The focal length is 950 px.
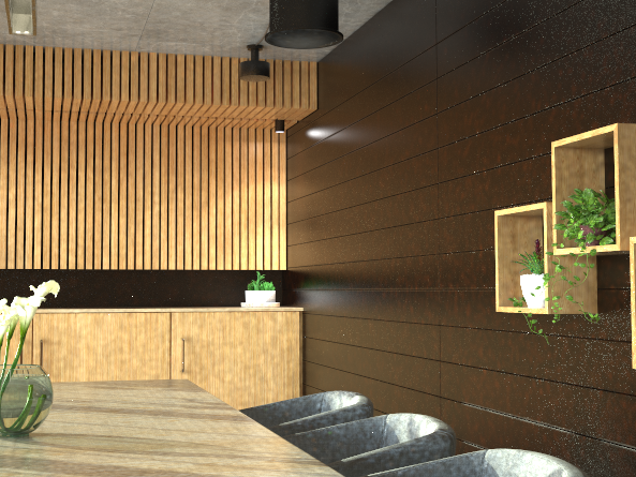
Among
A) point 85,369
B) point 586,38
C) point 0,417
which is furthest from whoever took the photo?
point 85,369

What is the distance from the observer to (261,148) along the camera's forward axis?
9.57m

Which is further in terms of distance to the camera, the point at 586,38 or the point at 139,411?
the point at 586,38

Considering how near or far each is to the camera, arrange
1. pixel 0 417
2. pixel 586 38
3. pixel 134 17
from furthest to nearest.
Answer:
pixel 134 17 > pixel 586 38 > pixel 0 417

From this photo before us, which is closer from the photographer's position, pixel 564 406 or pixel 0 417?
pixel 0 417

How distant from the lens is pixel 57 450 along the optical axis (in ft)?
9.79

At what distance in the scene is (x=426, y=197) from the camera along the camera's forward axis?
614cm

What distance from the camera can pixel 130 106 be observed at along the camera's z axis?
8.35 meters

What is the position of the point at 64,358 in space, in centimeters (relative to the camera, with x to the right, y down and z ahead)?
(-225, 107, 835)

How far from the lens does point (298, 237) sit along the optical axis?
915cm

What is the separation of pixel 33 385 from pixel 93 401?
1.12 m

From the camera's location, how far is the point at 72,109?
8.47 metres

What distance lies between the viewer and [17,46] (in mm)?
7865

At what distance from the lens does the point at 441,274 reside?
5896mm

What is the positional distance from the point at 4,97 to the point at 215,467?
6476mm

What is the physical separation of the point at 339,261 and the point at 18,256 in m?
3.15

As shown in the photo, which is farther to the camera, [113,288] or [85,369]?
[113,288]

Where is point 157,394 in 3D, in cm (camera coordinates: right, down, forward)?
(-78, 76, 459)

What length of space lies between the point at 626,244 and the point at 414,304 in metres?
2.70

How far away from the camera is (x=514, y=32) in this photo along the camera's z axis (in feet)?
16.5

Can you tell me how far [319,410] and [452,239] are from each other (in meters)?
1.52

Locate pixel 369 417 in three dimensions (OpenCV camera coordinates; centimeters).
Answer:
(23, 81, 431)

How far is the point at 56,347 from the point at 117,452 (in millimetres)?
5647
